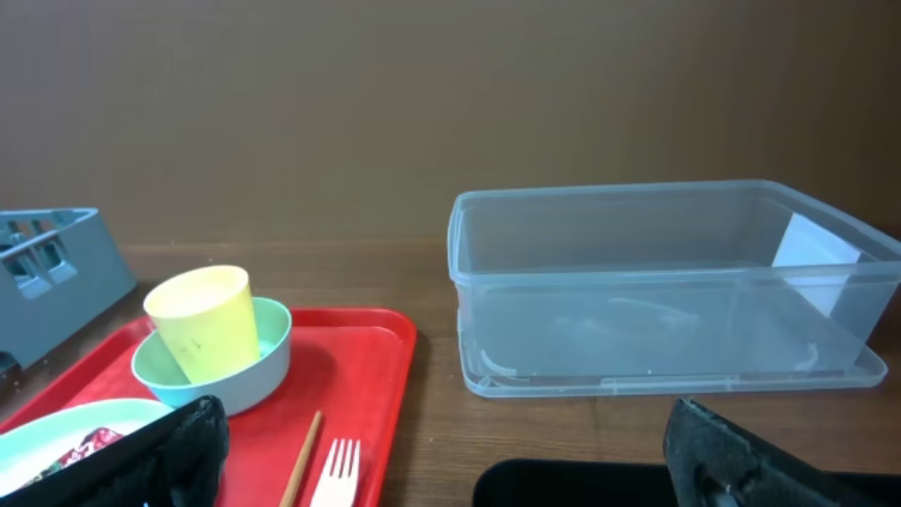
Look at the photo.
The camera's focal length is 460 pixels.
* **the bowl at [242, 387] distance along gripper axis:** 19.3 cm.
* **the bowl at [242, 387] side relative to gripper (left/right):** Left.
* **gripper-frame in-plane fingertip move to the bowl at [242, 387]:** Left: 15.3 cm; down: 16.2 cm.
